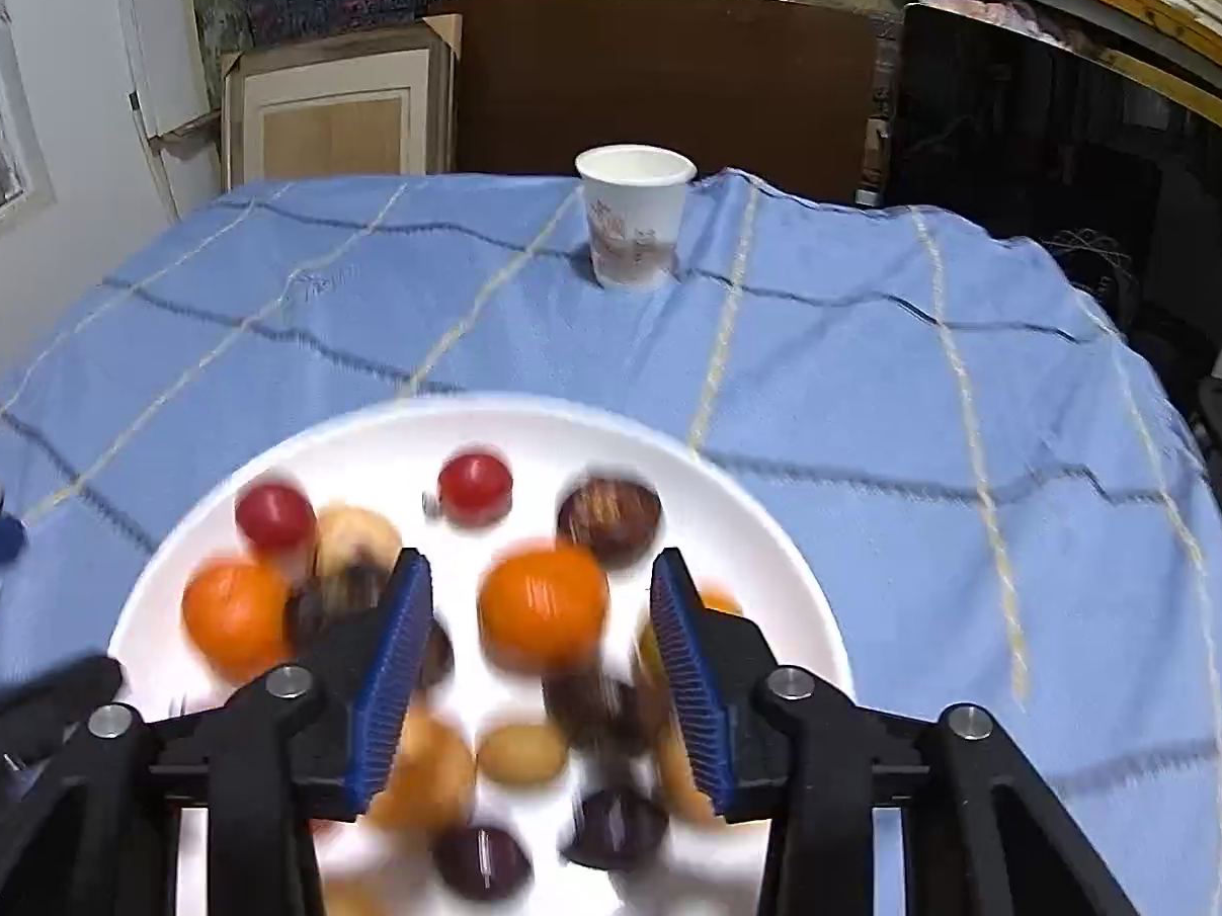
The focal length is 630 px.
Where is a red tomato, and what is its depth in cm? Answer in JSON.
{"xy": [475, 483], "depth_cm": 24.6}
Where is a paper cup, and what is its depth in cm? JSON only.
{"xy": [632, 185], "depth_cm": 34.9}
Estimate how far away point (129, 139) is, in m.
1.133
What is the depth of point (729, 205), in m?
0.481
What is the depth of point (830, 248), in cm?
44.1
